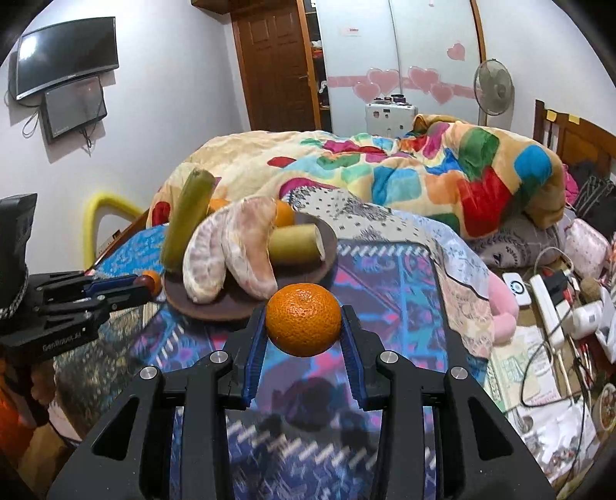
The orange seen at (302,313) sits 4 inches from the camera.
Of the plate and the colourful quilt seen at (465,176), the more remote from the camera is the colourful quilt.
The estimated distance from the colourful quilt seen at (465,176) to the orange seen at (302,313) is 23 inches.
